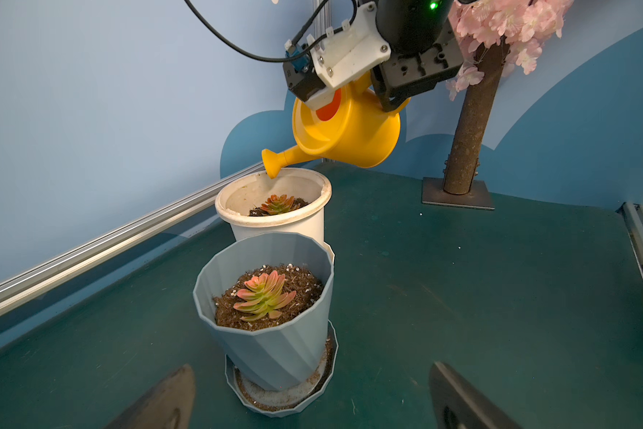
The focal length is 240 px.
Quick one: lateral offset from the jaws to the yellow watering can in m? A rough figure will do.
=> 0.04m right
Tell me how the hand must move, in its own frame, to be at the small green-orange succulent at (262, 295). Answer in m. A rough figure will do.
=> 0.05m left; 0.08m down; 0.13m forward
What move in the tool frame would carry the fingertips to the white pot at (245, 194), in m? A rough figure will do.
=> 0.11m left; 0.04m down; 0.31m forward
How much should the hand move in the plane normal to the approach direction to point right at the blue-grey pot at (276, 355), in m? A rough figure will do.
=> 0.03m left; 0.09m down
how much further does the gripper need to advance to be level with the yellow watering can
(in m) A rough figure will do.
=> approximately 0.22m
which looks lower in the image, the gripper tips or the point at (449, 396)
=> the point at (449, 396)
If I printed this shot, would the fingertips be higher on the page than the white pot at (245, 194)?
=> no
